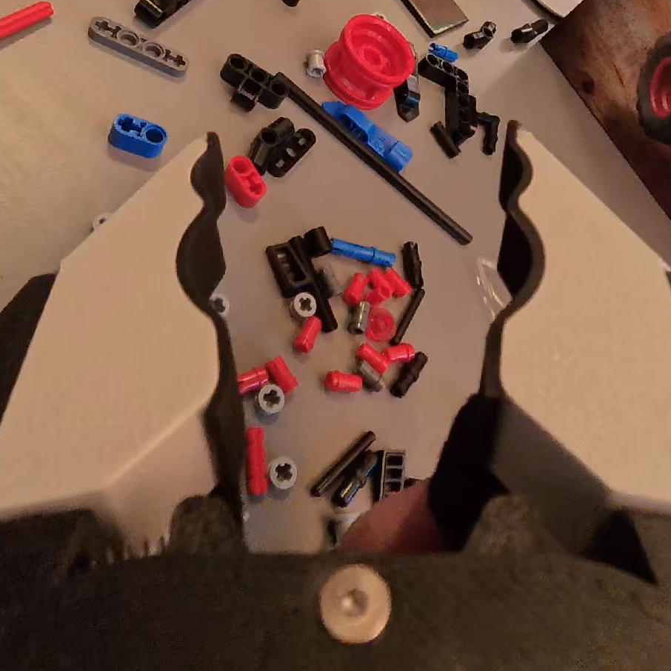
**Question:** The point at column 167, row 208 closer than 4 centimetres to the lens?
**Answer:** No

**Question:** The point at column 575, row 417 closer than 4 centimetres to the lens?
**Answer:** No

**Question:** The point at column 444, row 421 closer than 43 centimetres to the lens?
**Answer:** Yes

